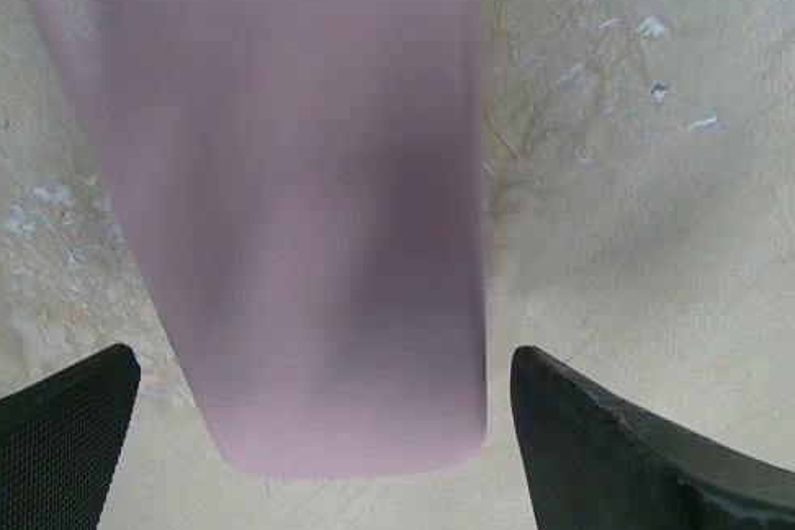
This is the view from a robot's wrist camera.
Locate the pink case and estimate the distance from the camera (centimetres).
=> [287, 152], 10.8 centimeters
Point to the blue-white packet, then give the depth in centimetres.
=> I'd need a view that shows the blue-white packet, and this one doesn't.
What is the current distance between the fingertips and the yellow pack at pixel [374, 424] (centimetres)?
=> The camera can't see the yellow pack from here.
